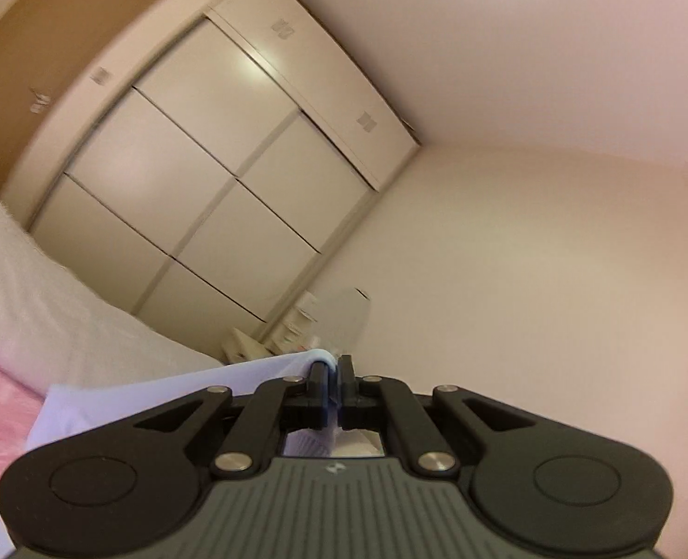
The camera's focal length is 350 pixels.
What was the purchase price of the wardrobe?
The photo does not show the price of the wardrobe, so I cannot tell.

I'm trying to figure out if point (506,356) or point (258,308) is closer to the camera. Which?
point (506,356)

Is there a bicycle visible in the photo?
No, there is not.

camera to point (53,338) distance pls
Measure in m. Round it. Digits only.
0.6

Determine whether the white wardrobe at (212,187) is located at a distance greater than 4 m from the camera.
no

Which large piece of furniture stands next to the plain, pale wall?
The wardrobe with pale panelled doors stands next to the plain wall.

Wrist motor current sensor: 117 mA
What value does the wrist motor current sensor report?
It reports 117 mA.

